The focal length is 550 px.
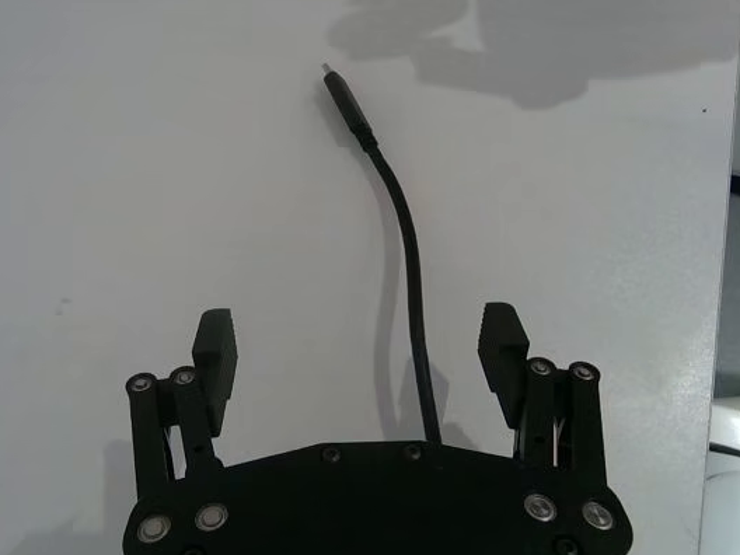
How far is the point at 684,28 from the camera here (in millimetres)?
257

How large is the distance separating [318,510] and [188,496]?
2.6cm

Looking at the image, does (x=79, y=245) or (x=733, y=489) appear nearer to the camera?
(x=79, y=245)

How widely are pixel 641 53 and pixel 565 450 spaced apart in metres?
0.195

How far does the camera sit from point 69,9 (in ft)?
0.746

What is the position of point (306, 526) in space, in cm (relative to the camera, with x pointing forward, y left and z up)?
(9.8, 1.2, -4.5)

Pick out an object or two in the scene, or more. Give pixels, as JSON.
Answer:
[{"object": "data cable", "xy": [409, 252]}]

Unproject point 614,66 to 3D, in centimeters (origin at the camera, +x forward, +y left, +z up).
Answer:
(24.5, -10.5, 9.1)

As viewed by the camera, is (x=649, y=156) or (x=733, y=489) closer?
(x=649, y=156)

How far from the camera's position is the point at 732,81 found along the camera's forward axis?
9.90 inches

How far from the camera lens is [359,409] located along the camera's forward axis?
0.616 ft

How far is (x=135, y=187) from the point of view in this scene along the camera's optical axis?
0.669 ft

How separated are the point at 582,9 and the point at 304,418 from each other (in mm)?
215

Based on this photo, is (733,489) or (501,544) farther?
(733,489)

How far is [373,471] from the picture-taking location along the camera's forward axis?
111 mm

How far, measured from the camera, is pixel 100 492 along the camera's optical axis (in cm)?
16.8

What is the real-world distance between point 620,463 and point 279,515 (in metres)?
0.140

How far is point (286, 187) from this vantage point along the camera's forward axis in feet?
0.688
